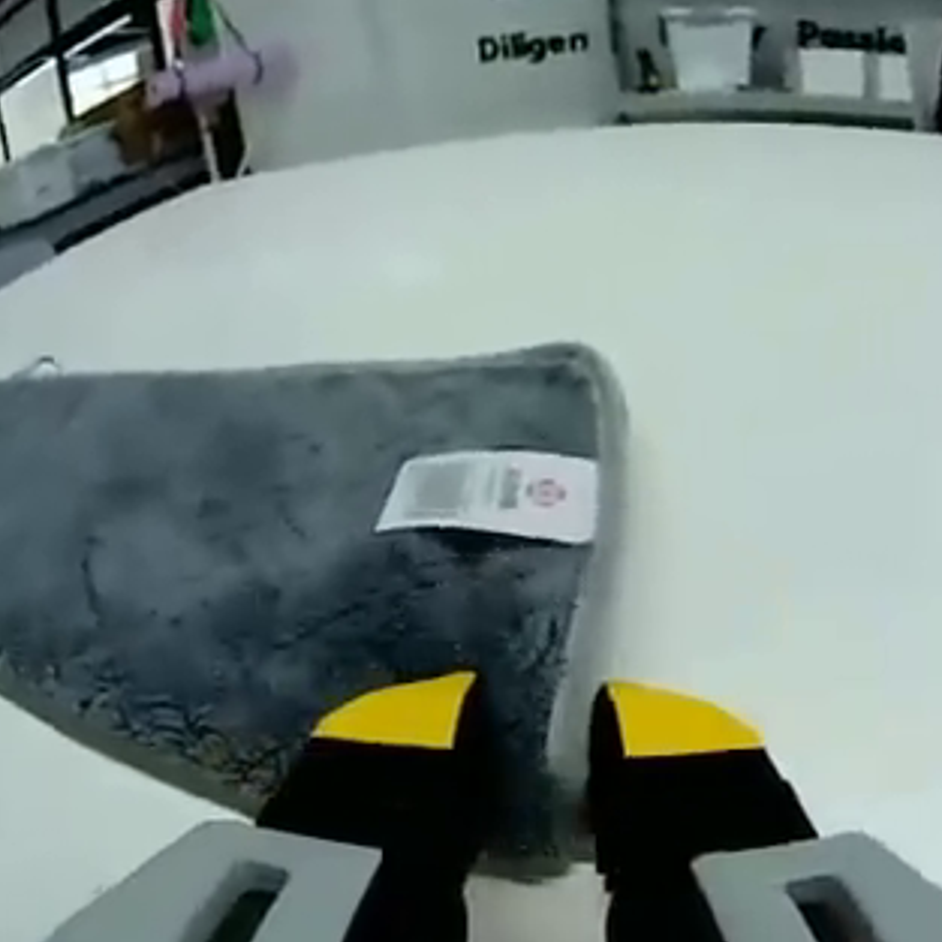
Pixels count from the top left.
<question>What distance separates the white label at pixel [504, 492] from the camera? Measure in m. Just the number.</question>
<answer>0.156</answer>
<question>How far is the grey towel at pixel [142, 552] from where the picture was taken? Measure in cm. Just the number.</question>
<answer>15.6</answer>
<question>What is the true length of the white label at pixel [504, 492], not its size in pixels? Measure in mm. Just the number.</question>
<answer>53</answer>
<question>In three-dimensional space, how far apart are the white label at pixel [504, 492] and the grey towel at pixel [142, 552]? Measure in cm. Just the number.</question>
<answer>10.6</answer>
